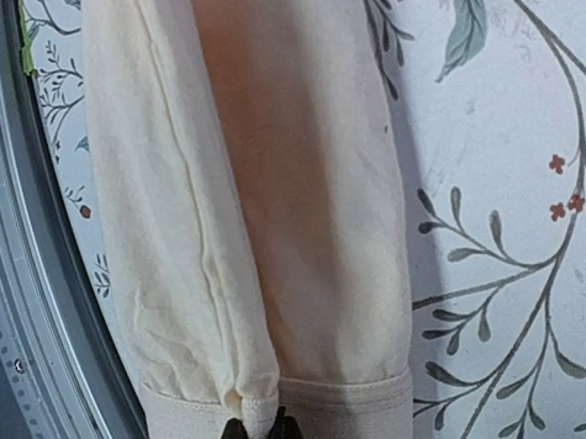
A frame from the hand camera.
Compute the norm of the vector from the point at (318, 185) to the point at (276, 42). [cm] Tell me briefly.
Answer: approx 3.8 cm
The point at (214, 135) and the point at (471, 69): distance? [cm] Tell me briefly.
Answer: Around 6.1 cm, point to point.
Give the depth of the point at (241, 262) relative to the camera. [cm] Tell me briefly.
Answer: Depth: 8.8 cm.
